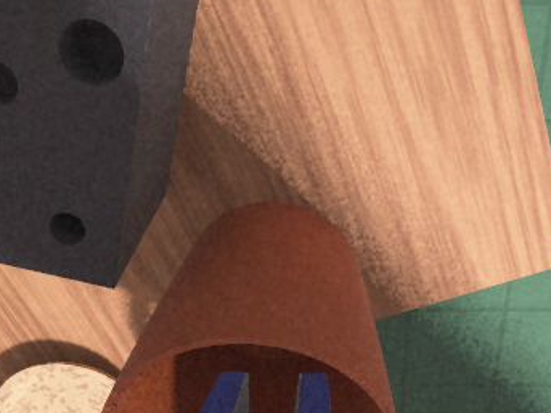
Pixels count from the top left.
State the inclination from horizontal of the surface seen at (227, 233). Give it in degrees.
85
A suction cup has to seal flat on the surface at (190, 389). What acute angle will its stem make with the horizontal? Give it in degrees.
5
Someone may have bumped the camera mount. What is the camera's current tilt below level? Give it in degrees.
65
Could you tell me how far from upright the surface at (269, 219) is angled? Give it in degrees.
5
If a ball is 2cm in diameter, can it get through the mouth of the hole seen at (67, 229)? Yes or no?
No
